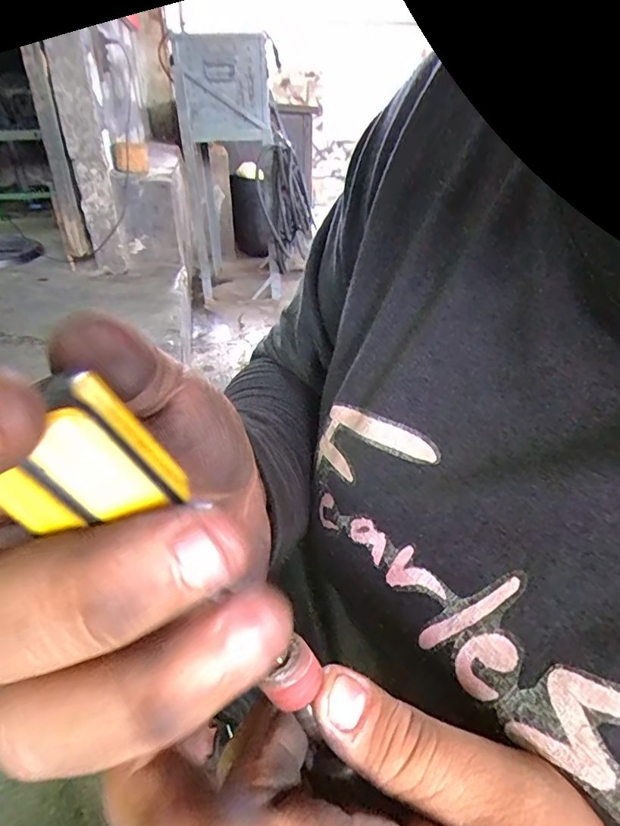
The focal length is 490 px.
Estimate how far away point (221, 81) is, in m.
1.529
